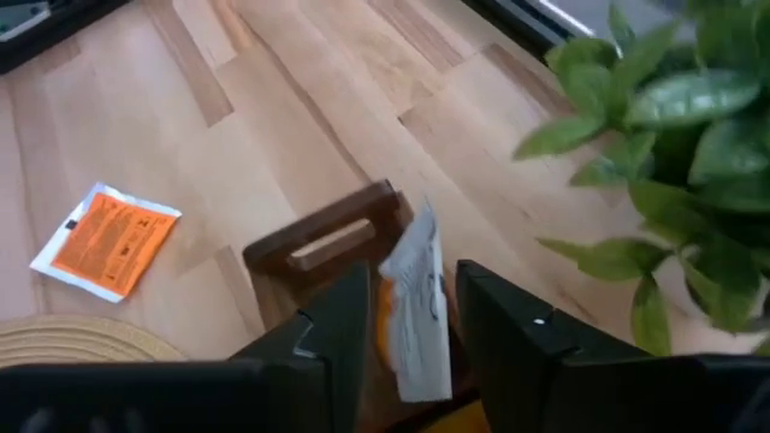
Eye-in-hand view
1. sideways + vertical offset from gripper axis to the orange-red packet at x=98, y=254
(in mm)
Shift 196mm left and 58mm down.
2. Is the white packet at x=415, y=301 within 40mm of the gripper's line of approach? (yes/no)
yes
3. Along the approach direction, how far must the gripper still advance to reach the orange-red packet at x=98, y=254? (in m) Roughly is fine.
0.13m or so.
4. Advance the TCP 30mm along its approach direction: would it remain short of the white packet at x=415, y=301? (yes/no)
no
